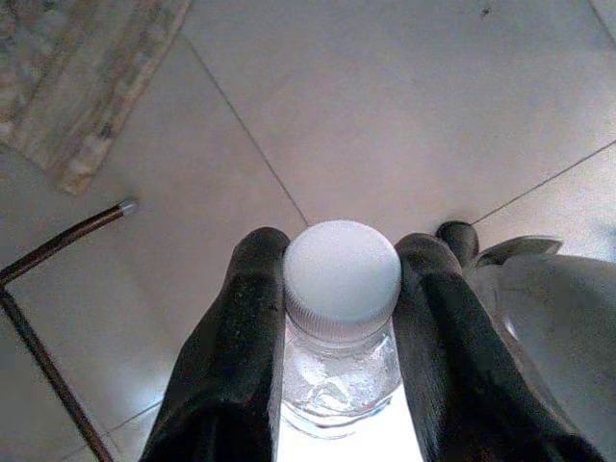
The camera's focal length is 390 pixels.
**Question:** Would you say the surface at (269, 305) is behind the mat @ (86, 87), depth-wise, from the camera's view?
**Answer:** Nope.

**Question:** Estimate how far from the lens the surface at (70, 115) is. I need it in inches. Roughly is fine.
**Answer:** 26 in.

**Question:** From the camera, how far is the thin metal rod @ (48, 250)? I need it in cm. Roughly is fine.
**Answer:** 63 cm.

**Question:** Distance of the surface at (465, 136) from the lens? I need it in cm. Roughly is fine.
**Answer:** 58 cm.

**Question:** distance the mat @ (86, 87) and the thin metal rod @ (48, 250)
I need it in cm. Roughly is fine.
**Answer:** 28 cm.

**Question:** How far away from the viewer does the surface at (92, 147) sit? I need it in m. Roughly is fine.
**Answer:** 0.67 m.

